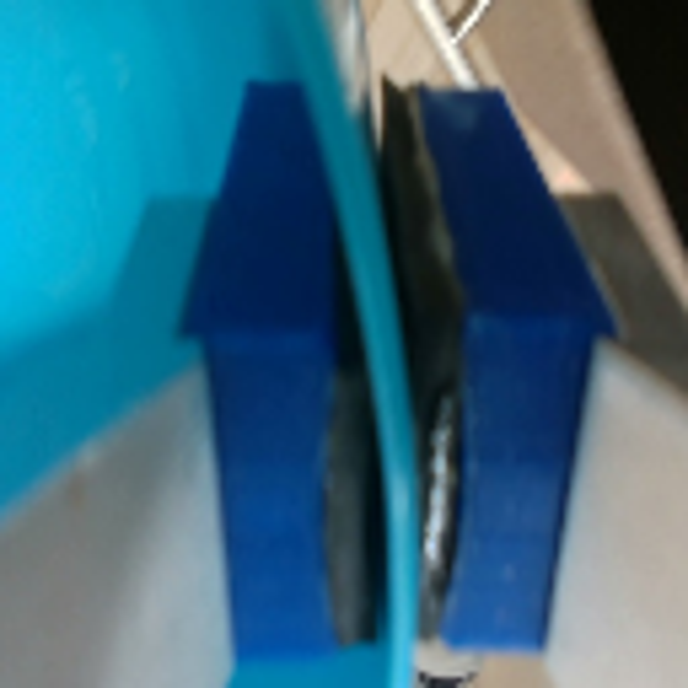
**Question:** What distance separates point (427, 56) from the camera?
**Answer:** I'd say 673 mm.

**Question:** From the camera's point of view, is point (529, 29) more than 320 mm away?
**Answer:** Yes

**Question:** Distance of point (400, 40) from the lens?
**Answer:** Estimated at 654 mm.

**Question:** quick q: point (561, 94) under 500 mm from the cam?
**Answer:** No

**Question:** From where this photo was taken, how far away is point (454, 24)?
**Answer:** 671 mm.

